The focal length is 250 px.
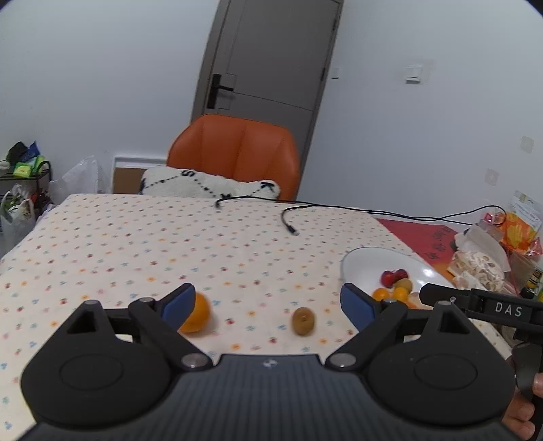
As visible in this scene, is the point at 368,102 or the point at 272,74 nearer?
the point at 368,102

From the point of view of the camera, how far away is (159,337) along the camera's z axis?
68 millimetres

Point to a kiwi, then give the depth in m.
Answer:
(303,321), 0.229 m

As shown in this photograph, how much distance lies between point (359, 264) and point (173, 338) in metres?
0.309

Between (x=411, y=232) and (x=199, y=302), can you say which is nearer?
(x=199, y=302)

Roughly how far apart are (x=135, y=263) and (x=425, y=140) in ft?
3.746

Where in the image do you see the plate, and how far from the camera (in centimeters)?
(359, 263), 33.6 centimeters

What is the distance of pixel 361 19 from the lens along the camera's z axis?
3.842ft

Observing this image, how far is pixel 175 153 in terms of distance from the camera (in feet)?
2.700

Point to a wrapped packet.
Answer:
(482,261)

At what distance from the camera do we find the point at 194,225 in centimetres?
39.4

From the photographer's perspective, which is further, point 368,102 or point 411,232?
point 368,102

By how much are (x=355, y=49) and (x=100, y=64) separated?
5.364 ft

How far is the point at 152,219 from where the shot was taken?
37.6 cm

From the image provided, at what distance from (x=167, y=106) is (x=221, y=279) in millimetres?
1486

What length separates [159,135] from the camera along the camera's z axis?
1.444 meters

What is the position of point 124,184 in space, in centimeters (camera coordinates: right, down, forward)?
(-92.2, -26.7, 139.4)

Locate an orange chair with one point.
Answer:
(233,153)

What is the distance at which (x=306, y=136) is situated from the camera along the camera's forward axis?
178.3cm

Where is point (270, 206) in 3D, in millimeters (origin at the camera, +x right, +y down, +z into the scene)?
(0, -42, 540)

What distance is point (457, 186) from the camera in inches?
30.56
